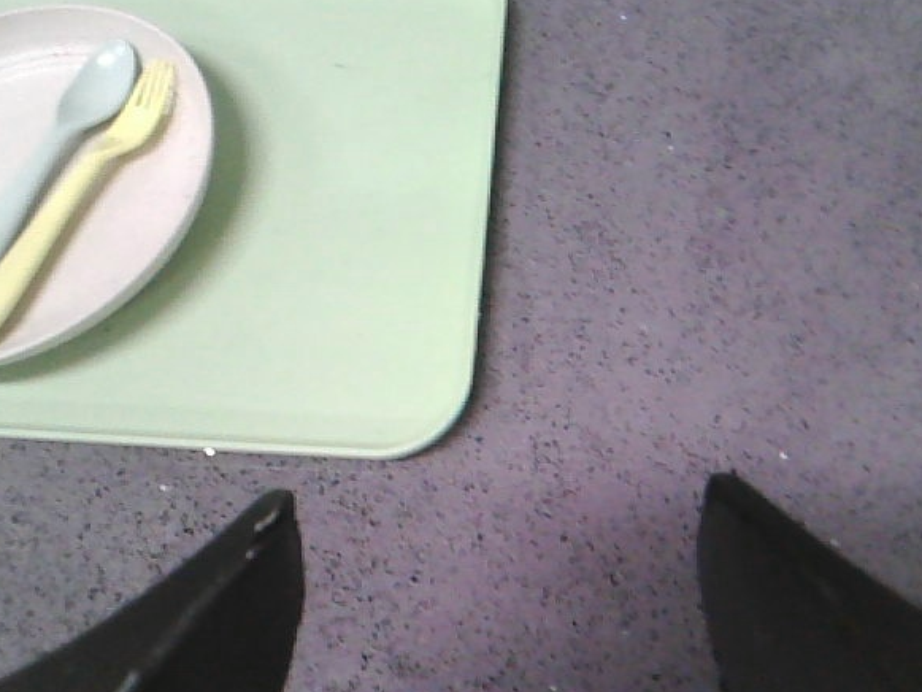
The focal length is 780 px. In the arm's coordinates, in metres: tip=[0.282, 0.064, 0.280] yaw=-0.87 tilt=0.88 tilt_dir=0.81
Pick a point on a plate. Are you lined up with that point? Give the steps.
Plate: at (135, 222)
Going straight down, the gripper lands at: (584, 668)
Gap right in the image ≈ -0.186 m
Gap up in the image ≈ 0.189 m
Image right, in the arm's axes = (cos(yaw), sin(yaw)) = (cos(-0.87), sin(-0.87)) = (0.645, -0.764)
Image up, in the arm's axes = (-sin(yaw), cos(yaw)) = (0.764, 0.645)
Move = gap right * image right + gap up * image up = -0.186 * (0.645, -0.764) + 0.189 * (0.764, 0.645) = (0.024, 0.264) m
Target = tip + move = (0.282, 0.064) + (0.024, 0.264) = (0.306, 0.328) m
Distance to move = sqrt(0.024^2 + 0.264^2) = 0.265 m
Lined up (within 0.02 m)? 0.265 >= 0.02, so no
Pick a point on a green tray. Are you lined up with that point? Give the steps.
Green tray: at (307, 326)
Going straight down, the gripper lands at: (584, 668)
Gap right in the image ≈ -0.106 m
Gap up in the image ≈ 0.134 m
Image right, in the arm's axes = (cos(yaw), sin(yaw)) = (cos(-0.87), sin(-0.87)) = (0.645, -0.764)
Image up, in the arm's axes = (-sin(yaw), cos(yaw)) = (0.764, 0.645)
Move = gap right * image right + gap up * image up = -0.106 * (0.645, -0.764) + 0.134 * (0.764, 0.645) = (0.034, 0.167) m
Target = tip + move = (0.282, 0.064) + (0.034, 0.167) = (0.316, 0.231) m
Distance to move = sqrt(0.034^2 + 0.167^2) = 0.170 m
Lined up (within 0.02 m)? 0.170 >= 0.02, so no
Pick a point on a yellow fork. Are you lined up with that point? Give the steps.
Yellow fork: at (148, 103)
Going straight down, the gripper lands at: (584, 668)
Gap right in the image ≈ -0.191 m
Gap up in the image ≈ 0.257 m
Image right, in the arm's axes = (cos(yaw), sin(yaw)) = (cos(-0.87), sin(-0.87)) = (0.645, -0.764)
Image up, in the arm's axes = (-sin(yaw), cos(yaw)) = (0.764, 0.645)
Move = gap right * image right + gap up * image up = -0.191 * (0.645, -0.764) + 0.257 * (0.764, 0.645) = (0.073, 0.312) m
Target = tip + move = (0.282, 0.064) + (0.073, 0.312) = (0.355, 0.376) m
Distance to move = sqrt(0.073^2 + 0.312^2) = 0.320 m
Lined up (within 0.02 m)? 0.320 >= 0.02, so no
